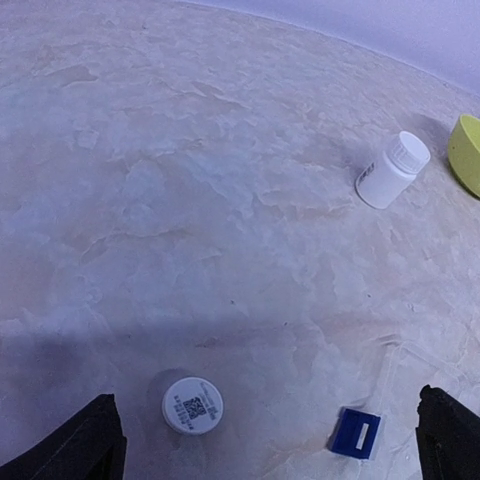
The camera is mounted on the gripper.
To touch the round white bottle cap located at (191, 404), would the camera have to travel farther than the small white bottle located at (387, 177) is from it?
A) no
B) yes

A

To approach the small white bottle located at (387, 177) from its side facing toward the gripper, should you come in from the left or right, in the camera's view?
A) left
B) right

A

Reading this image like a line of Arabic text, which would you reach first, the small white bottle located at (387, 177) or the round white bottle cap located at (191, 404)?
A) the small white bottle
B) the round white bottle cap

A

